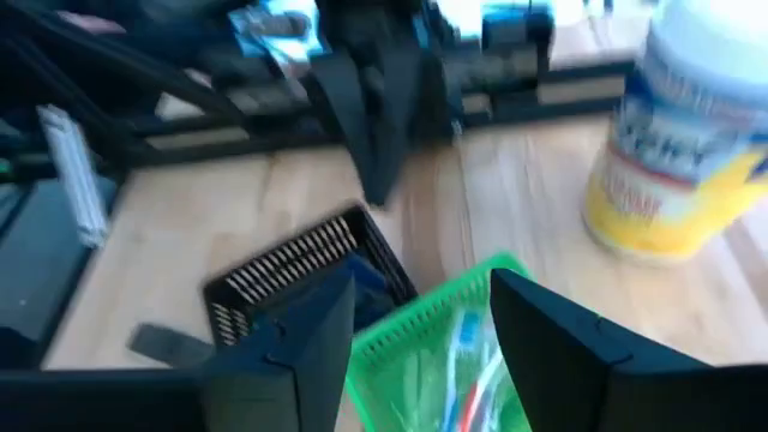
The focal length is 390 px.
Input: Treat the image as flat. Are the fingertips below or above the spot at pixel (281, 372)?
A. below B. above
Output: B
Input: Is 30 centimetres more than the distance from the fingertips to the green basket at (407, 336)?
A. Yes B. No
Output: A
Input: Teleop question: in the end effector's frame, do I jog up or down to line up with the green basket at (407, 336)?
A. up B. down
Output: B
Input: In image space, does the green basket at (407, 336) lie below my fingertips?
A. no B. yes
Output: B
